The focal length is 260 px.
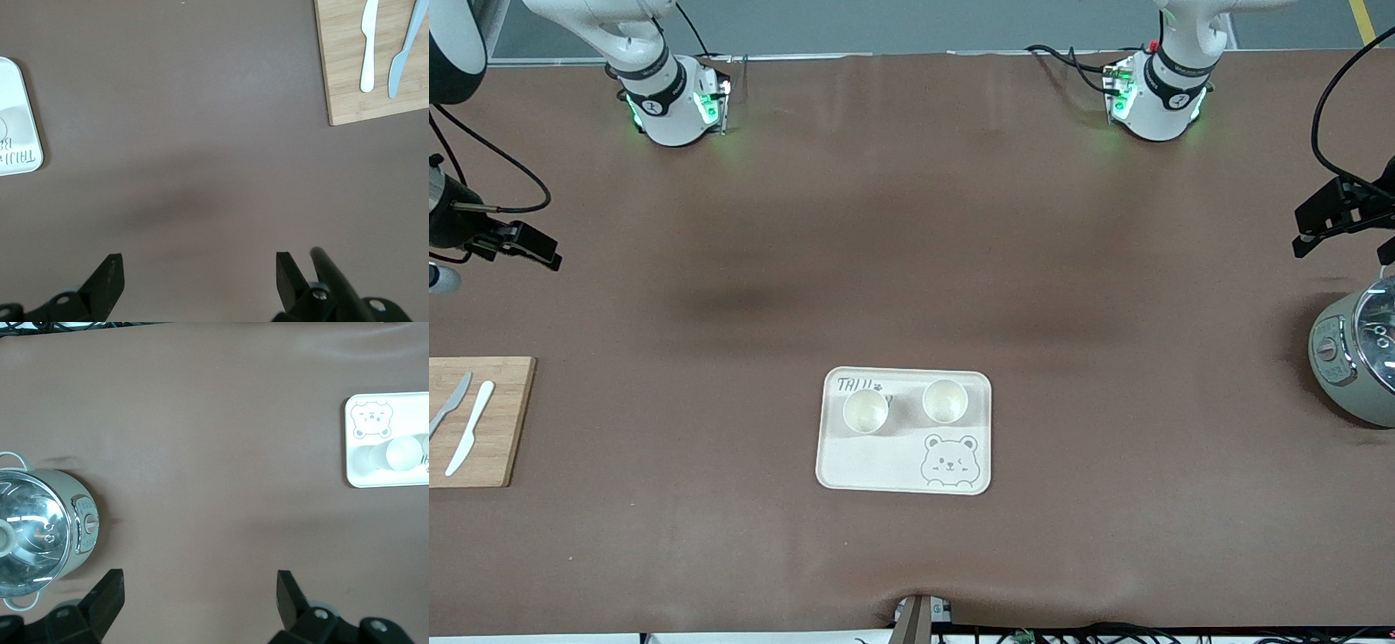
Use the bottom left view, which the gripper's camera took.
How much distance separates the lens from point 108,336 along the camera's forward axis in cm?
60.5

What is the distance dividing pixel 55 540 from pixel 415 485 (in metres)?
0.842

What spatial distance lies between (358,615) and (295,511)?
30.5 cm

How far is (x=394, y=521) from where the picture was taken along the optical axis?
2.070 ft

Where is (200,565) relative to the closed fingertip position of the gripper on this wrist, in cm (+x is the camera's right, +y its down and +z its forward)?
(-2.8, 12.9, 46.4)

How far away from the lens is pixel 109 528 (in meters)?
0.621

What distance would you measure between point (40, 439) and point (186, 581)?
48.7 cm

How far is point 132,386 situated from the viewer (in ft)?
2.001

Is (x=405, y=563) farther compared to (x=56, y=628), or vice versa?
(x=405, y=563)

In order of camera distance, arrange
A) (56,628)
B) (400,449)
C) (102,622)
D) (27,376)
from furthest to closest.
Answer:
(27,376), (400,449), (102,622), (56,628)

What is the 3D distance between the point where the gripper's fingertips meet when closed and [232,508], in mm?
463

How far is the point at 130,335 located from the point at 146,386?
0.125 metres

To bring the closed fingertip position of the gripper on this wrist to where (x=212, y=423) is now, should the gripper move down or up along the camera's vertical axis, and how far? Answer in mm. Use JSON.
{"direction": "up", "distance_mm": 210}

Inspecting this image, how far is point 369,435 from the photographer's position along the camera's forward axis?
0.621m

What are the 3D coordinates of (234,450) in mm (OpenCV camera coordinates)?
(42, -84, 619)

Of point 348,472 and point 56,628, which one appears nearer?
point 56,628

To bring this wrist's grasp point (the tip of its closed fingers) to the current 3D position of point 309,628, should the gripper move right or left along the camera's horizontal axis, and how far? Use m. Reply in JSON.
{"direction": "right", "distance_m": 0.045}

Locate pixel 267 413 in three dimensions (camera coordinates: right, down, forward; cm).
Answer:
(12.2, -17.2, 61.8)

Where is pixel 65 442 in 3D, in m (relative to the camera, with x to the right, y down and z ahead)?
(-0.359, -0.102, 0.612)

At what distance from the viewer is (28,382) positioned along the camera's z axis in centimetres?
60.6

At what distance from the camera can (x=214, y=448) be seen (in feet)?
2.029

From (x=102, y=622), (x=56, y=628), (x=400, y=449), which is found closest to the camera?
(x=56, y=628)

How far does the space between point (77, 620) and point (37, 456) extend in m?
0.644

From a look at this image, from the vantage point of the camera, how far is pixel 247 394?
61.5cm

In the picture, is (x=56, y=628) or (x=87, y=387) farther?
(x=87, y=387)

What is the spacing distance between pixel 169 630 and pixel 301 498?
458mm

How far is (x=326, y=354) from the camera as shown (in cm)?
61.5
